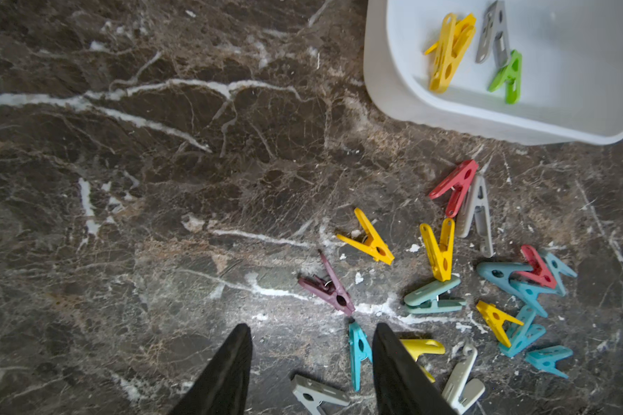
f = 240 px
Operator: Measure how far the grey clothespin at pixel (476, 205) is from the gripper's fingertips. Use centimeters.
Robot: About 21.4 cm.
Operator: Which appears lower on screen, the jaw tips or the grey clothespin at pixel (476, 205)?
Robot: The jaw tips.
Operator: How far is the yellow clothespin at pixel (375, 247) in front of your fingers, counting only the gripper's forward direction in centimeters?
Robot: About 10.8 cm.
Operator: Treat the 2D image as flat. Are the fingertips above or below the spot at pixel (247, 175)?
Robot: Below.
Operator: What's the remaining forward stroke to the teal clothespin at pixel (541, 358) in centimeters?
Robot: About 9.7 cm.
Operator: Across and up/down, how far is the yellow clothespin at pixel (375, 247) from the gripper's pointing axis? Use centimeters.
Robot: Right: 5.8 cm; down: 3.8 cm.
